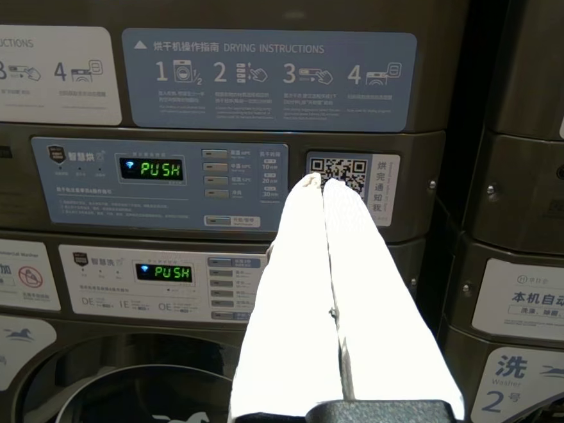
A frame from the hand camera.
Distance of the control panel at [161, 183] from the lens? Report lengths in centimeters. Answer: It's roughly 46.6 centimeters from the lens.
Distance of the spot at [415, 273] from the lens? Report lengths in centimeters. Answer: It's roughly 53.0 centimeters from the lens.
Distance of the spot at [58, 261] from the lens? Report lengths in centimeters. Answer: It's roughly 52.5 centimeters from the lens.
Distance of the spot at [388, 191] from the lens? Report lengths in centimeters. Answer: It's roughly 46.7 centimeters from the lens.
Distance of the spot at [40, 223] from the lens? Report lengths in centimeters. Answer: It's roughly 50.3 centimeters from the lens.
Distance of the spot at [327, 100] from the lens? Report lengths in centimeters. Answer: It's roughly 42.5 centimeters from the lens.
